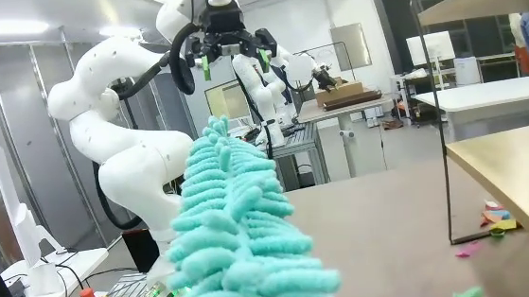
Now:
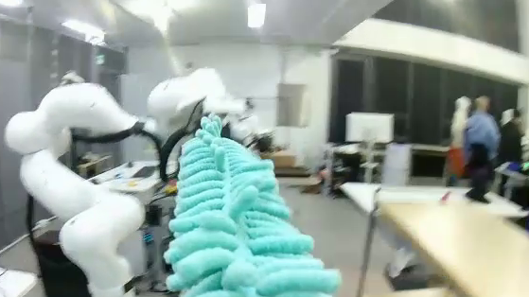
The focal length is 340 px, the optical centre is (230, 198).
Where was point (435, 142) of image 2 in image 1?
[499, 51]
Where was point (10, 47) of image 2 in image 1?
[54, 69]
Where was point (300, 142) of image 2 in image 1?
[370, 79]
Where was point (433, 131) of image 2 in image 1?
[494, 41]
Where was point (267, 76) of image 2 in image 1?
[316, 25]
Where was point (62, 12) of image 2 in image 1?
[95, 22]
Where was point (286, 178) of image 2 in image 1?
[355, 105]
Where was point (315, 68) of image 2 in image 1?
[360, 5]
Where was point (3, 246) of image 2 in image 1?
hidden
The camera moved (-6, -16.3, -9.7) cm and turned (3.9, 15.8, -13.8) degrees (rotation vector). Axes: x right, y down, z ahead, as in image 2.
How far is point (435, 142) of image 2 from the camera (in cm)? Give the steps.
Match in image 1: (499, 51)
Lens distortion: too large to triangulate
Estimated depth ≈ 551.3 cm
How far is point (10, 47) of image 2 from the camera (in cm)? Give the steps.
Match in image 1: (54, 69)
Lens distortion: too large to triangulate
Estimated depth ≈ 307.2 cm
